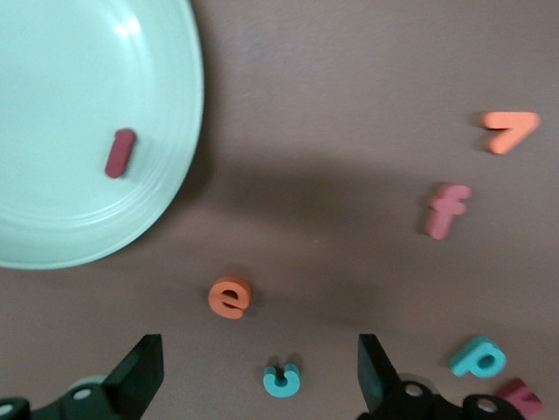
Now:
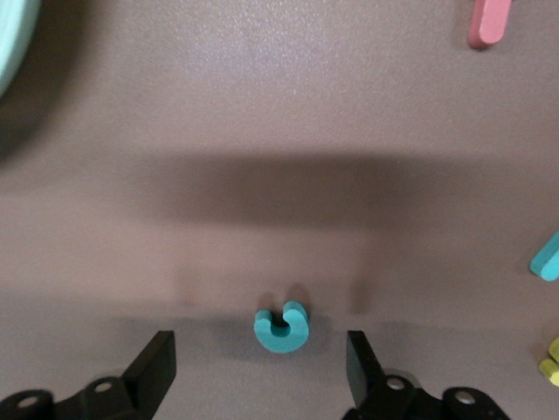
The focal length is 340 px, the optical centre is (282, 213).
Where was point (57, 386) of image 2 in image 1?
hidden
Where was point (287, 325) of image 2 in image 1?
[286, 379]
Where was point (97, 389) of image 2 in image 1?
on the gripper
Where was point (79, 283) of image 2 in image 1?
[147, 333]
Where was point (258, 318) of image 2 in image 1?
[266, 373]
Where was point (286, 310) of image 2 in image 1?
[286, 370]
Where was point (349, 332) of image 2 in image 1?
on the gripper
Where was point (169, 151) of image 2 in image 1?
[228, 263]
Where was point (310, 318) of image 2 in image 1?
[301, 375]
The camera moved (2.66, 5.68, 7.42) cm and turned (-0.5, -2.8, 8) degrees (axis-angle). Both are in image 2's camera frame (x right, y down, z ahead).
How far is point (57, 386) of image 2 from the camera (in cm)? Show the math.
Same point in image 1: hidden, so can't triangulate
Estimated depth ≈ 17.5 cm
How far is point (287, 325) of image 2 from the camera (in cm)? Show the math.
Same point in image 1: (286, 379)
Lens distortion: small
Without the rotation = (286, 379) rotated by (0.5, 2.8, -8) degrees = (325, 373)
Parallax in y = 373 - 325 = 48 px
Pixels from centre = 373 - 213 = 160 px
Depth = (focal length · move down - pixels from centre · move ahead) / parallax = (340 · 5.68 - 160 · 7.42) / 48 = (1931.2 - 1187.2) / 48 = 744 / 48 = 15.5 cm
